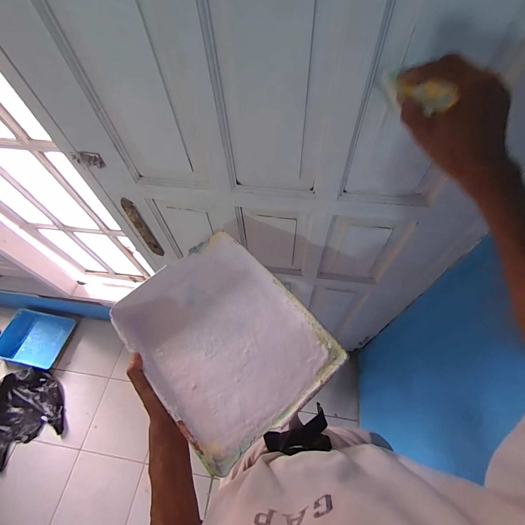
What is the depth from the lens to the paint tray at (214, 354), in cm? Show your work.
Edges: (158, 271), (287, 422)
Actual size parallel to the image plane ~ 37.3 cm
Apparent size = sqrt((287 - 158)**2 + (422 - 271)**2) = 199 px
Focal length ~ 280 px
Distance from the camera = focal length * actual size / apparent size = 280 * 37.3 / 199 = 52.5 cm
